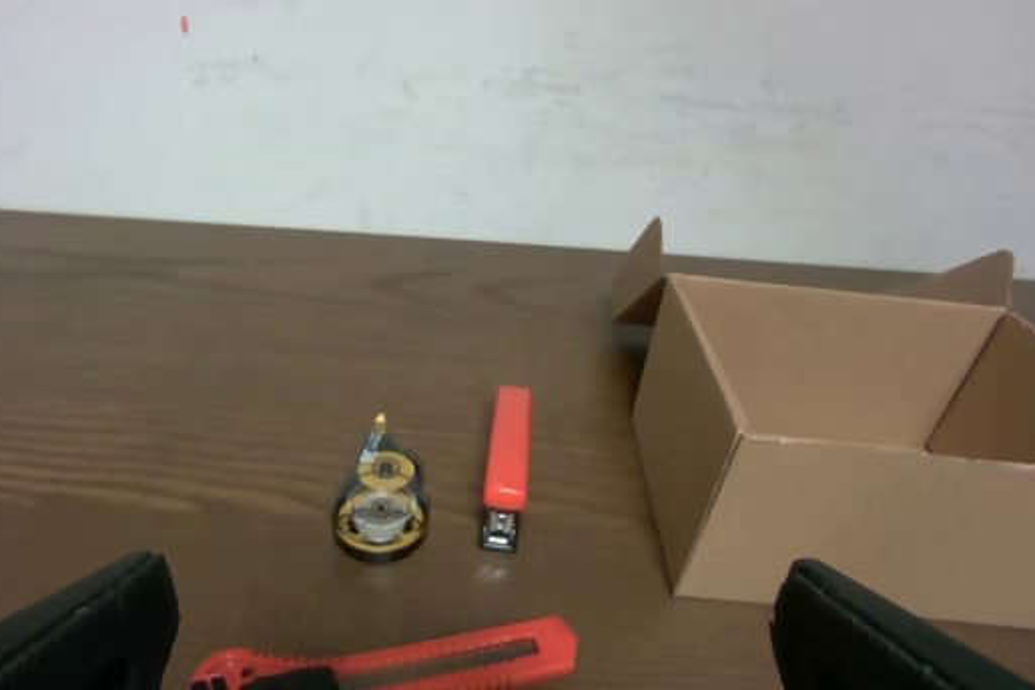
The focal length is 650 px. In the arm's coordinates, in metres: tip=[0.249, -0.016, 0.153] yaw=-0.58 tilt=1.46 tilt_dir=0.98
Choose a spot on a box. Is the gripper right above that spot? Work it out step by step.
Box: at (871, 428)
Going straight down, the gripper lands: below the picture
Error right in the picture ≈ 0.259 m
Error up in the picture ≈ 0.253 m
Picture right, in the arm's axes = (cos(yaw), sin(yaw)) = (cos(-0.58), sin(-0.58)) = (0.836, -0.548)
Picture up, in the arm's axes = (-sin(yaw), cos(yaw)) = (0.548, 0.836)
Move = error right × picture right + error up × picture up = 0.259 × (0.836, -0.548) + 0.253 × (0.548, 0.836) = (0.355, 0.070) m
Target = tip + move = (0.249, -0.016) + (0.355, 0.070) = (0.604, 0.054) m
Distance to move = √(0.355² + 0.070²) = 0.362 m
Lined up (within 0.02 m)? 0.362 ≥ 0.02, so no
